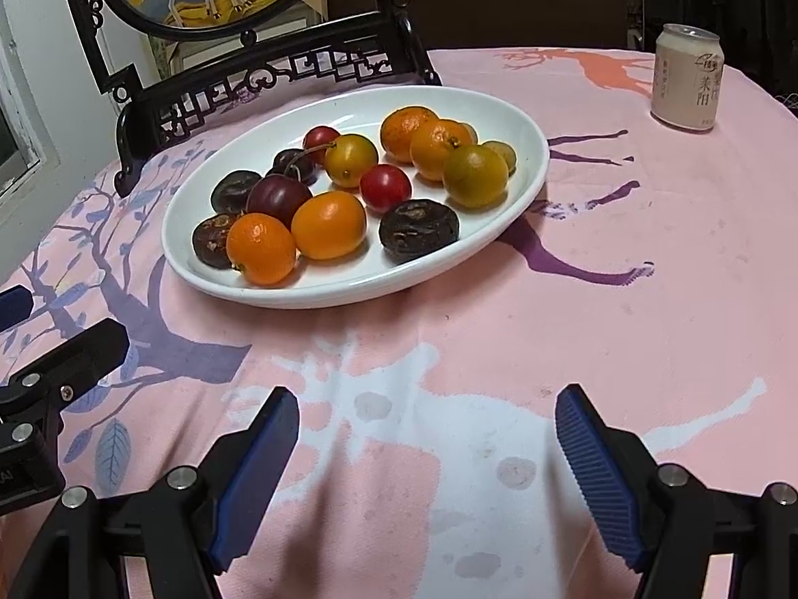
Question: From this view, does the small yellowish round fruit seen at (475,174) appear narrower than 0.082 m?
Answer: yes

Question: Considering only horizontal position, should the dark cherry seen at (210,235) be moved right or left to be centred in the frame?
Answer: right

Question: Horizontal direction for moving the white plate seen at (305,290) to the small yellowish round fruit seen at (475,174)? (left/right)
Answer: right

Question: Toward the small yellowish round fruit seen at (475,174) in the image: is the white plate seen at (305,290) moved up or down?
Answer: up

